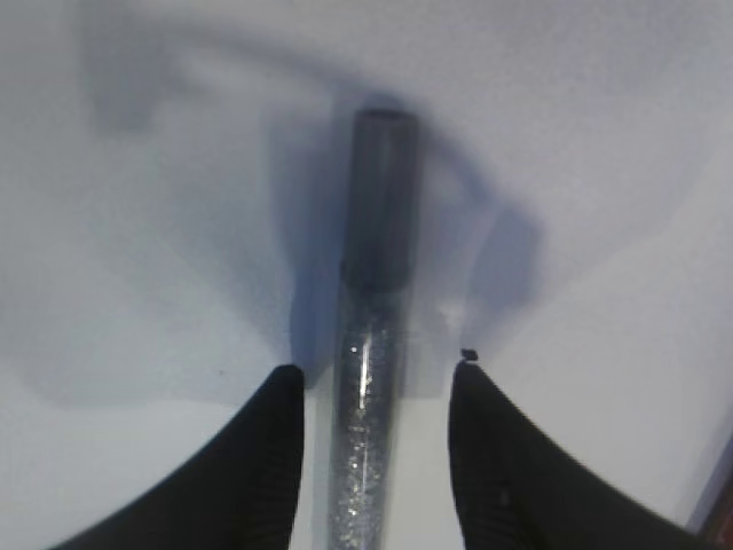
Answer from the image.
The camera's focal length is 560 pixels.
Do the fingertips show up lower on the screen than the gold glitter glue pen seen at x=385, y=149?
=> Yes
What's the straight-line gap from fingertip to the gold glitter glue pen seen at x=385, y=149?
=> Roughly 5.5 cm
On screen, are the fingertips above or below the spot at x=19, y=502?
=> Above
